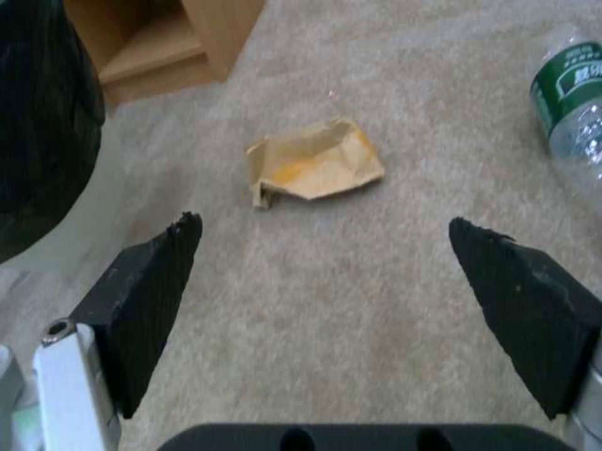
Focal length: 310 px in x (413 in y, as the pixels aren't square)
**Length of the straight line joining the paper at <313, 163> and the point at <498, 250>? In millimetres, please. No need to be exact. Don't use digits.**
Two hundred ninety-three millimetres

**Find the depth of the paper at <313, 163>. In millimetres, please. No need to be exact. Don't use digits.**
Three hundred seventy-seven millimetres

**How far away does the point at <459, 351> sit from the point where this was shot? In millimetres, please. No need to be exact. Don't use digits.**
Two hundred sixty-one millimetres

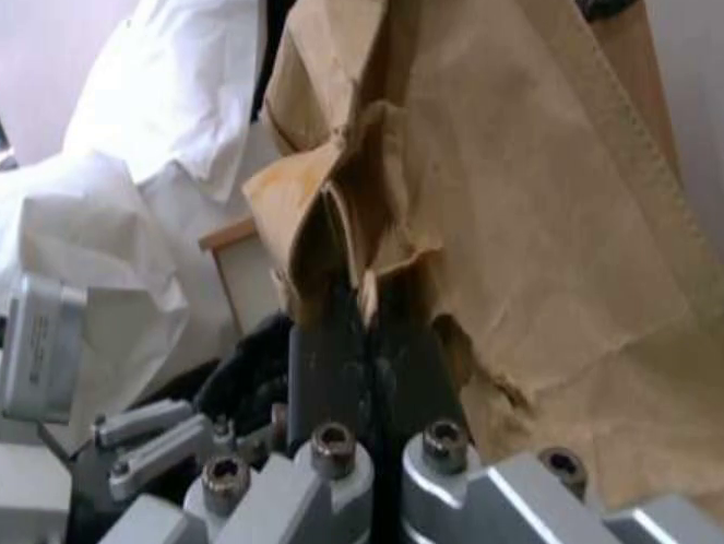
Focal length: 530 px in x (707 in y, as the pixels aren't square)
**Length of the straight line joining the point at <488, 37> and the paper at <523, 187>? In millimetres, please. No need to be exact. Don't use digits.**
Thirty-six millimetres

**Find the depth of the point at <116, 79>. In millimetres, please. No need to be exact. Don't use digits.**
Eight hundred sixty millimetres

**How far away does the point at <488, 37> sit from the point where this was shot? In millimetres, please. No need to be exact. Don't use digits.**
One hundred seventy millimetres

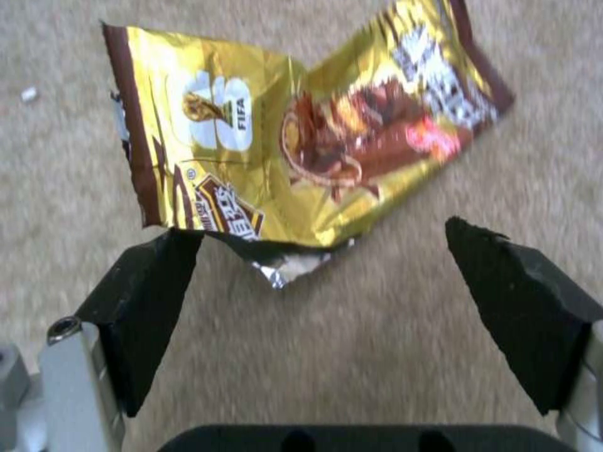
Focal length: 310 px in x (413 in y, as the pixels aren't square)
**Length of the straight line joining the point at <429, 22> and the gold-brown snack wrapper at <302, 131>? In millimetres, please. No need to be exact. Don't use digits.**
One hundred three millimetres

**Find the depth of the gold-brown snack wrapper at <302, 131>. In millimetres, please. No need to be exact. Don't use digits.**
One hundred forty-three millimetres

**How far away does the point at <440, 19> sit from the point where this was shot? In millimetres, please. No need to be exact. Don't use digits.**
One hundred eighty-five millimetres

